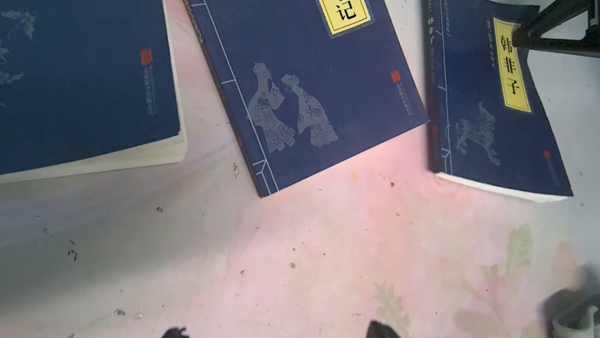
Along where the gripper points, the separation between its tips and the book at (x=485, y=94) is 20.8 centimeters.
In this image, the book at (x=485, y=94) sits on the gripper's right.
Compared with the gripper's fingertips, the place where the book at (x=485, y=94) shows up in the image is higher.
